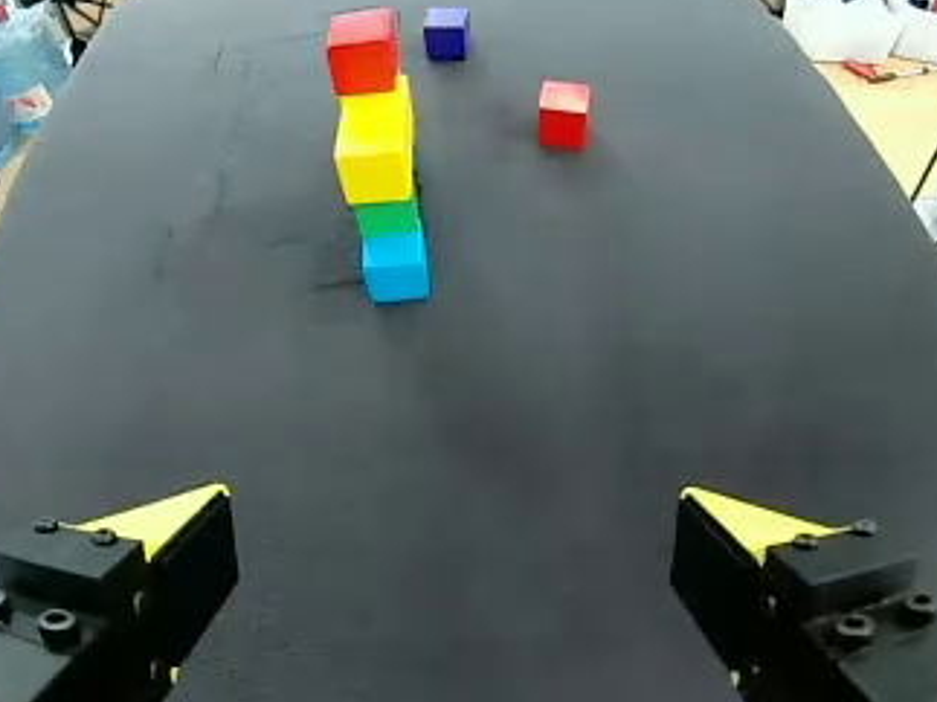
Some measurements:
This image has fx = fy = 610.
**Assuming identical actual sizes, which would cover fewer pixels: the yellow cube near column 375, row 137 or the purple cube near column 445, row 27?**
The purple cube

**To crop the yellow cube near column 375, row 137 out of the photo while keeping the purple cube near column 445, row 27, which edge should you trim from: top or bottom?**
Bottom

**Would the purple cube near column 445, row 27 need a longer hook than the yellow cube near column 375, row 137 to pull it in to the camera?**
Yes

